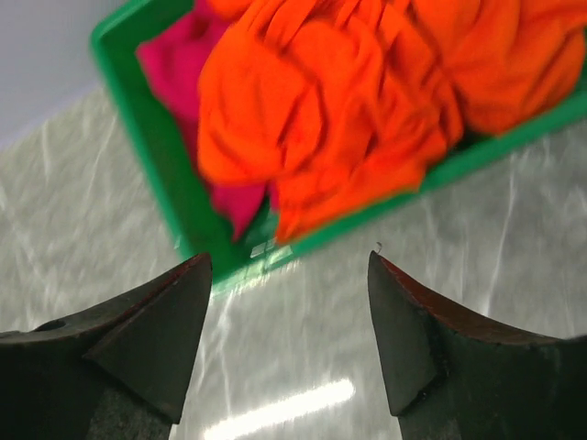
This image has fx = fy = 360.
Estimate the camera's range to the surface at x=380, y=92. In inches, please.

Approximately 8.9 inches.

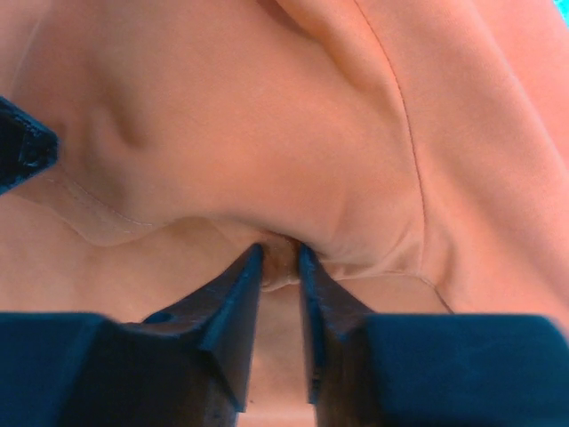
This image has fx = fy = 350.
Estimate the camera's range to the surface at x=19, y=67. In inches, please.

Approximately 5.0 inches.

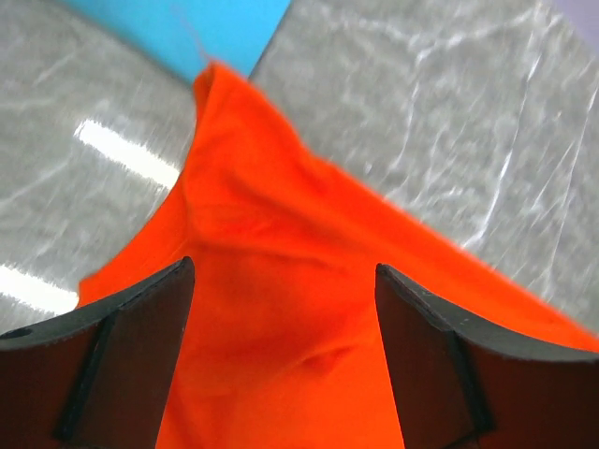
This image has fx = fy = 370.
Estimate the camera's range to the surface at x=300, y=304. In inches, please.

Approximately 11.3 inches.

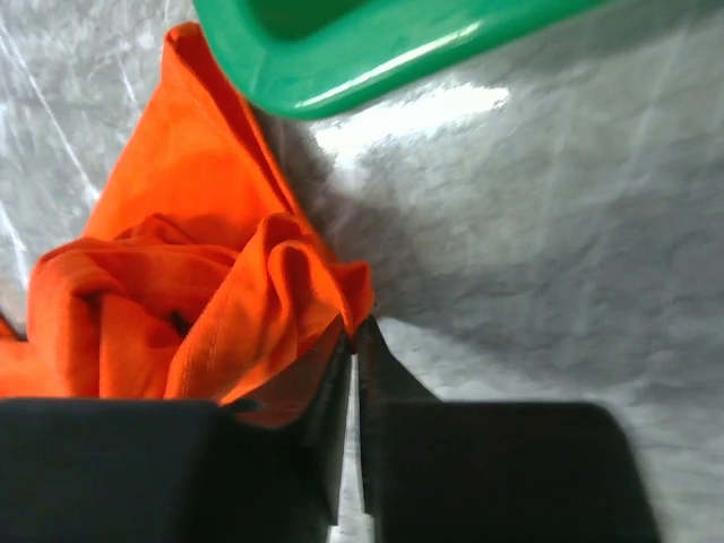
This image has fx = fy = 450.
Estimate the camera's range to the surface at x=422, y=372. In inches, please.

Approximately 6.2 inches.

